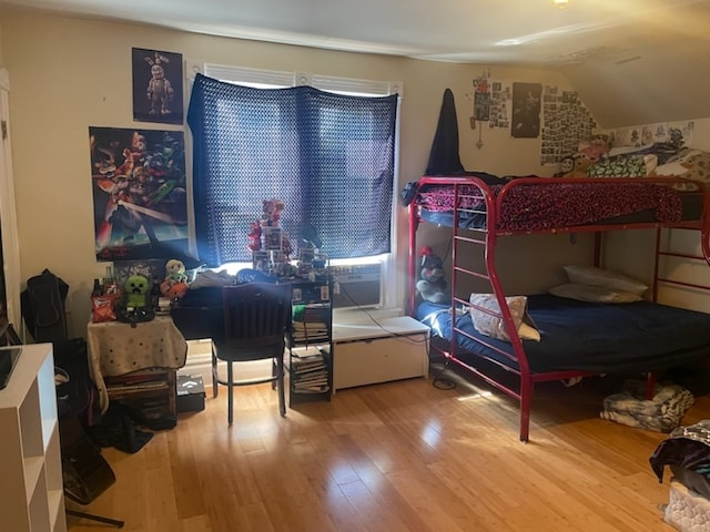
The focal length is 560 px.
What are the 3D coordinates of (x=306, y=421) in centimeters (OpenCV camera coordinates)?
(-29, 92, 335)

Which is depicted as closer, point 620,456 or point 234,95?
point 620,456

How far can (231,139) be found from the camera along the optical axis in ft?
12.0

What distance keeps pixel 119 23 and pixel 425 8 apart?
5.88ft

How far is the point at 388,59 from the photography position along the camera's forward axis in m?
4.05

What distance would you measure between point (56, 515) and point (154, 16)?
252 centimetres

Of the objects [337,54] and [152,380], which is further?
[337,54]

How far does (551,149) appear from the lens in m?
4.69

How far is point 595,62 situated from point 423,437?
296cm

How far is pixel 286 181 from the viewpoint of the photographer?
385 centimetres

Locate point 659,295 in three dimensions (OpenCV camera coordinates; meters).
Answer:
(2.43, 0.23, 4.50)

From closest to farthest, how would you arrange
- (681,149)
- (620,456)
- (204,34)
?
(620,456)
(204,34)
(681,149)

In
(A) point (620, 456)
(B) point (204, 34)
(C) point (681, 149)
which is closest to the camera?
(A) point (620, 456)

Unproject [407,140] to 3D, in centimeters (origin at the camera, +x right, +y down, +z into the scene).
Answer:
(39, -94, 421)

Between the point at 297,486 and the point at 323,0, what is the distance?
7.67ft

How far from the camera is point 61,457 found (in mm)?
2445

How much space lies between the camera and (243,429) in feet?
10.6

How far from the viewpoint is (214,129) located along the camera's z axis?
3.59 meters

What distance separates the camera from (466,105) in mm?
4336

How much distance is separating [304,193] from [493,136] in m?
1.63

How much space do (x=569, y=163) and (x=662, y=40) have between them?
1.38m

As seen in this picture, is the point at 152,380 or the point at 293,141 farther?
the point at 293,141

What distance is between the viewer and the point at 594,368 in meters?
3.20
